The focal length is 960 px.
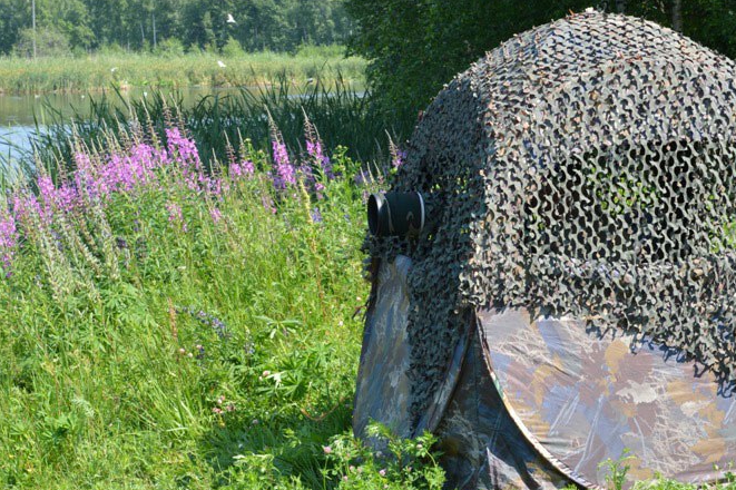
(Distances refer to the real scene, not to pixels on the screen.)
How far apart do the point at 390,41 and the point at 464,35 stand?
1.60m

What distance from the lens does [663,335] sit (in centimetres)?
372

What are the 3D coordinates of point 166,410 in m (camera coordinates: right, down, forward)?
(-1.05, 0.86, 5.08)

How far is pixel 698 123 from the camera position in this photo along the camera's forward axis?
374cm

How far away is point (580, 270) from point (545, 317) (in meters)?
0.23

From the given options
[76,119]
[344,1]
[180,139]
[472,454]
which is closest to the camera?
[472,454]

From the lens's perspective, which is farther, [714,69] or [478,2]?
[478,2]

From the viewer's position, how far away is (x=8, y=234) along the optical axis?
22.3ft

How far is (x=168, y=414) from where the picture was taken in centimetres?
507

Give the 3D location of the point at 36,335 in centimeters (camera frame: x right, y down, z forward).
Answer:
(-198, 54, 584)

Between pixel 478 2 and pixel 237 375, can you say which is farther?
pixel 478 2

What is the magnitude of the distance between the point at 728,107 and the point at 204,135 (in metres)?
8.15

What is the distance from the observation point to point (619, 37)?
13.2 feet

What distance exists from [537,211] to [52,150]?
7.51 metres

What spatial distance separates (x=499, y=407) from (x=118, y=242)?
14.4ft

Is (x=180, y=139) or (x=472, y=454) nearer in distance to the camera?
(x=472, y=454)

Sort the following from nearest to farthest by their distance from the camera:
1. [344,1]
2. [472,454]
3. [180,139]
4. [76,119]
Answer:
[472,454] → [180,139] → [76,119] → [344,1]

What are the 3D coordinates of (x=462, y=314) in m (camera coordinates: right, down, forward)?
(0.36, 0.26, 3.61)

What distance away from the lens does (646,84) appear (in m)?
3.77

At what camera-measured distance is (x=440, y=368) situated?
3700mm

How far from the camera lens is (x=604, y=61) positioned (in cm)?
381

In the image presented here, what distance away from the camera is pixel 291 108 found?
11879 mm

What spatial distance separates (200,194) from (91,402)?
9.61 ft
